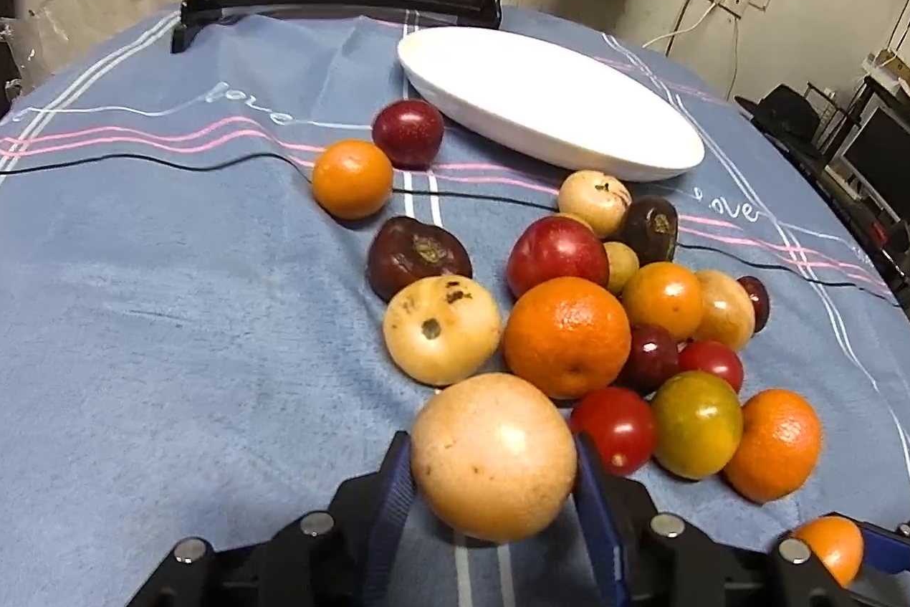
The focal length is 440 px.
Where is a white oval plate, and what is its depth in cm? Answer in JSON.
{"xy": [549, 89], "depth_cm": 36.1}
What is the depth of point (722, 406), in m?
0.137
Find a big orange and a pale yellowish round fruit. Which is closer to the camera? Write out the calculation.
Big orange: pixel (567, 337), depth ≈ 13.9 cm
Pale yellowish round fruit: pixel (491, 441), depth ≈ 10.2 cm
Compare the depths: 10.2 < 13.9
Closer: pale yellowish round fruit
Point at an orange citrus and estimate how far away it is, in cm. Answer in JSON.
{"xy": [832, 545], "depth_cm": 10.7}
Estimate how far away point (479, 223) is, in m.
0.216
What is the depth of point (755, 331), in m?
0.217
